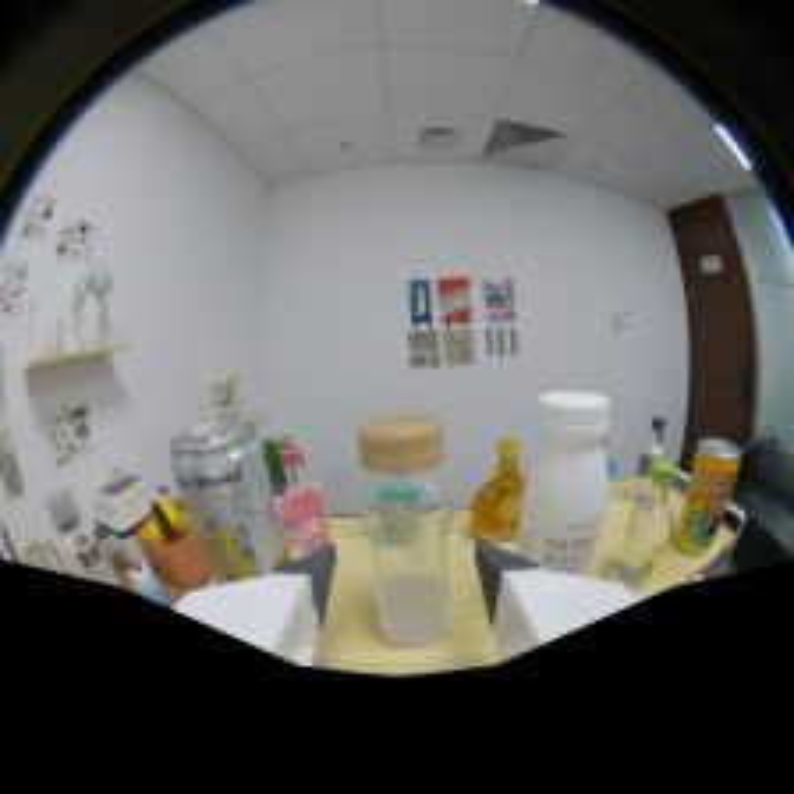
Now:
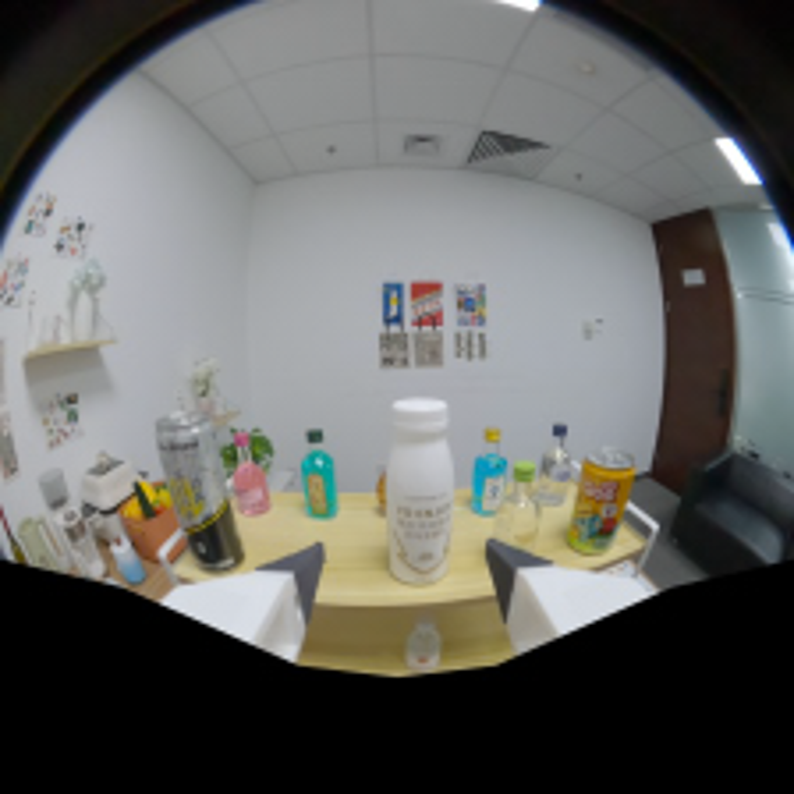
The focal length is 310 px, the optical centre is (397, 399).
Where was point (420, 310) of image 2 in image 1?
[448, 307]
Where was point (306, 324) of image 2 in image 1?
[331, 326]
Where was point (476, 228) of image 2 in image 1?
[500, 221]
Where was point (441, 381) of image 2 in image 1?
[473, 379]
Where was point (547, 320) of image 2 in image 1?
[576, 313]
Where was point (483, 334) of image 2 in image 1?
[514, 330]
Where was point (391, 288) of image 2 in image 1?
[418, 286]
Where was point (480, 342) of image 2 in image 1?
[511, 338]
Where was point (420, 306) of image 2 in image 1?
[448, 303]
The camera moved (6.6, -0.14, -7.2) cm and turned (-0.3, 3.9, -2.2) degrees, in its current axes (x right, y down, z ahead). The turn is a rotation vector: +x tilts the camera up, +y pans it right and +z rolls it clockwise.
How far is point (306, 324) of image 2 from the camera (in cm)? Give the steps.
Match in image 1: (331, 326)
Lens distortion: small
With the camera's turn undone = (331, 326) rotated by (0.3, -3.9, 2.2) degrees = (311, 320)
Disparity in x = 311 - 306 = 5 px, too small to triangulate
Depth ≈ 196.1 cm
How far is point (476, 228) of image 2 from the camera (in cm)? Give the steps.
Match in image 1: (500, 221)
Lens distortion: too large to triangulate
Depth ≈ 187.0 cm
